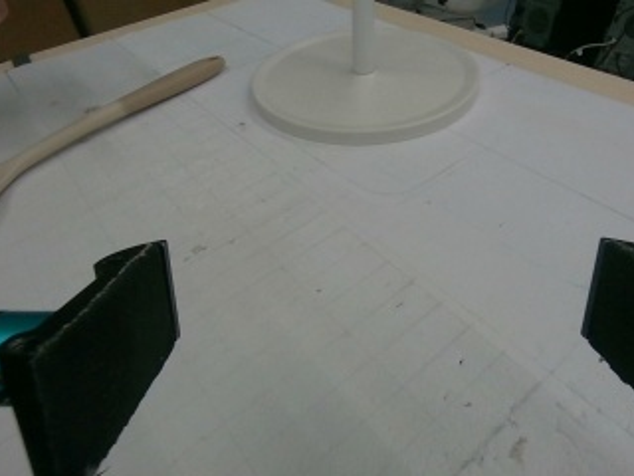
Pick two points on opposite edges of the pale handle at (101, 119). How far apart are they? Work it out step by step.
Actual span ≈ 21.5 cm
Opposite edges: (10, 166), (222, 58)
Span in pixels = sqrt((222 - 10)^2 + (166 - 58)^2) = 238 px
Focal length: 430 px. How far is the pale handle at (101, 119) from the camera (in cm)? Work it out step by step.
Distance from the camera = focal length * actual span / span in pixels = 430 * 21.5 / 238 = 38.8 cm
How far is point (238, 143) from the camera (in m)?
0.347
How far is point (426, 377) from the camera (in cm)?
19.5
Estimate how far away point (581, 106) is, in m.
0.346
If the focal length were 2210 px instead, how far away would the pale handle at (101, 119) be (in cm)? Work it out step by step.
Distance from the camera = focal length * actual span / span in pixels = 2210 * 21.5 / 238 = 199.6 cm
